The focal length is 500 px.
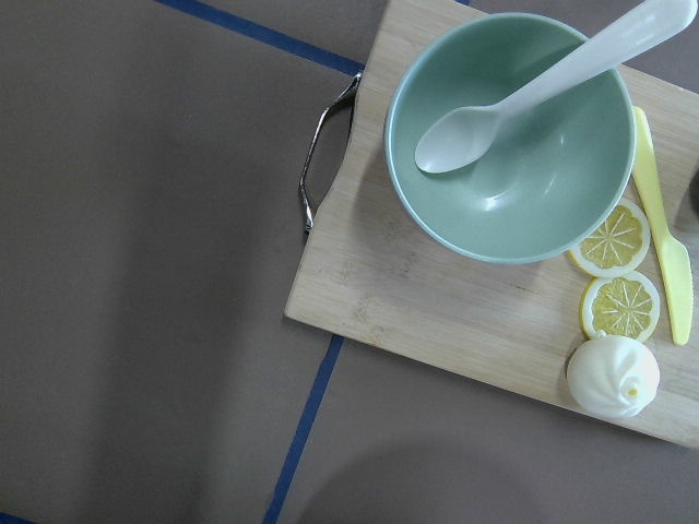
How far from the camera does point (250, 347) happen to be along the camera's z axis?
1.179 ft

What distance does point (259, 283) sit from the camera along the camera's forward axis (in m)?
0.356

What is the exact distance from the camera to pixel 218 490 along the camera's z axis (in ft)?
1.205

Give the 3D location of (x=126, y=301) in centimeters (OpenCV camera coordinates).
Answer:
(-15.7, 2.9, 35.3)

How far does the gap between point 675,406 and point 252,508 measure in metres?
0.319

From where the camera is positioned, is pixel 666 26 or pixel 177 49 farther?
pixel 177 49

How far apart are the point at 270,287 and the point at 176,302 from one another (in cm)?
6.6

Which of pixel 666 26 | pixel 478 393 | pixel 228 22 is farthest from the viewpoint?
pixel 478 393

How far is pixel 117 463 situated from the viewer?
363mm

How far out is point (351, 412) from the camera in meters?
0.366

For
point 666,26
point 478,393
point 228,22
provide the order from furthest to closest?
1. point 478,393
2. point 228,22
3. point 666,26

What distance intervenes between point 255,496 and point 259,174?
0.765ft

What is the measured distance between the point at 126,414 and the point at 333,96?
0.878ft

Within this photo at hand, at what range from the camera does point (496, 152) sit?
32.5 centimetres

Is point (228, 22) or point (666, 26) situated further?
point (228, 22)

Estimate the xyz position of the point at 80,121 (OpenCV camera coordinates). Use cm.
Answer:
(-18.3, -9.4, 34.1)

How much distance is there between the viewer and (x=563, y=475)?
1.239 ft

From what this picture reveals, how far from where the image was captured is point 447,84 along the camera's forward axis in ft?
0.991

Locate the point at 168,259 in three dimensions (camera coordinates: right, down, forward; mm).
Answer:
(-127, -1, 352)

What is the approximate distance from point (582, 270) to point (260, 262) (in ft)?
0.743

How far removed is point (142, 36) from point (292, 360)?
24.4 cm

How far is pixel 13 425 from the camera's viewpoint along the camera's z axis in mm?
358

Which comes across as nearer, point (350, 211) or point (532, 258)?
point (532, 258)
